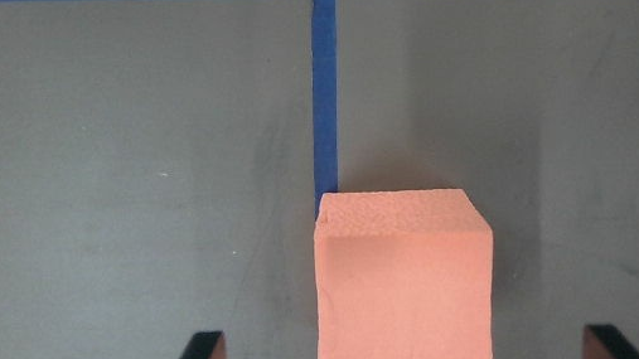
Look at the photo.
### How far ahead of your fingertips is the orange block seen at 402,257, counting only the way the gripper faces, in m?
0.033

